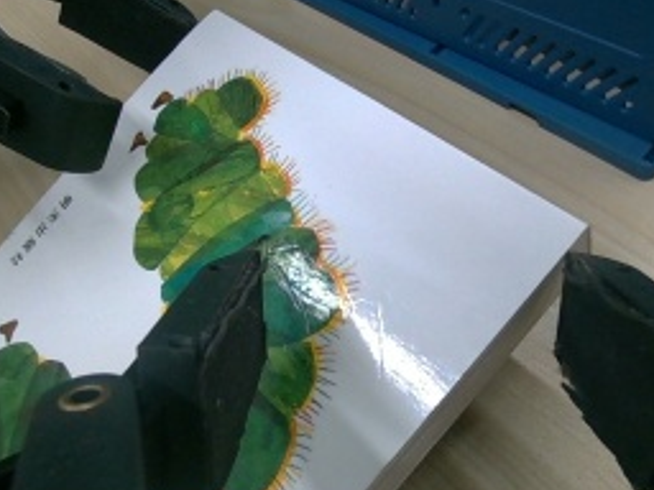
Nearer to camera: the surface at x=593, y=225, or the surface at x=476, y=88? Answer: the surface at x=593, y=225
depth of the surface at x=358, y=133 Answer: 11.5 cm
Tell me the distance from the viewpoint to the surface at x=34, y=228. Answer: 15.3 cm
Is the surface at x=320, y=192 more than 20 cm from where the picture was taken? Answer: no
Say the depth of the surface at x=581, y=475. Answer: 11.8 cm
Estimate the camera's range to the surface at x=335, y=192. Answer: 10.8 cm
